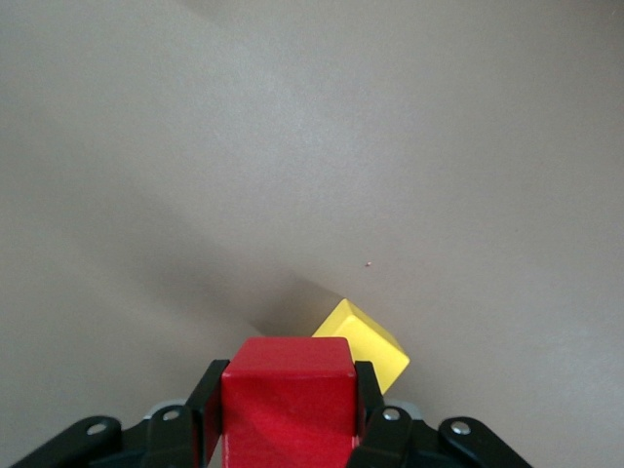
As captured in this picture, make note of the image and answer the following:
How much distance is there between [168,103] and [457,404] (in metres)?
0.313

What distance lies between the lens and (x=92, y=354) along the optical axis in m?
0.282

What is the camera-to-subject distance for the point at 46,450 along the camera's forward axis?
9.7 centimetres

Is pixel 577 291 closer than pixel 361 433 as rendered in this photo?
No

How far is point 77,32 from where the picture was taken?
0.266 m

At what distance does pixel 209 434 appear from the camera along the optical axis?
4.98 inches

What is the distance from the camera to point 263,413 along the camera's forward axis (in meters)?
0.136

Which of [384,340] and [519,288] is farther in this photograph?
[519,288]

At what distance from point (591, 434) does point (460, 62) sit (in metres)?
0.304

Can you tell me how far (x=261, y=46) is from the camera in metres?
0.269

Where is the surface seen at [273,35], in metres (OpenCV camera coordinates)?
(-0.030, -0.145, 0.269)

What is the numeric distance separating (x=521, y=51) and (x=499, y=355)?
0.228m

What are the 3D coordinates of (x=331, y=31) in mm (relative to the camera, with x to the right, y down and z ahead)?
(11, -148, 269)

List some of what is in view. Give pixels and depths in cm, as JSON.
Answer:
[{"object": "yellow block", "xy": [366, 341], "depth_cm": 23.5}, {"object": "red block", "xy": [289, 409], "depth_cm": 13.6}]

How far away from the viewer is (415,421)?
0.119m

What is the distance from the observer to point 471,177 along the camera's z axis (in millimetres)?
279

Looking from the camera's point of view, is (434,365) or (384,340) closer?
(384,340)

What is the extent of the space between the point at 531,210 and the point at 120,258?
12.14 inches
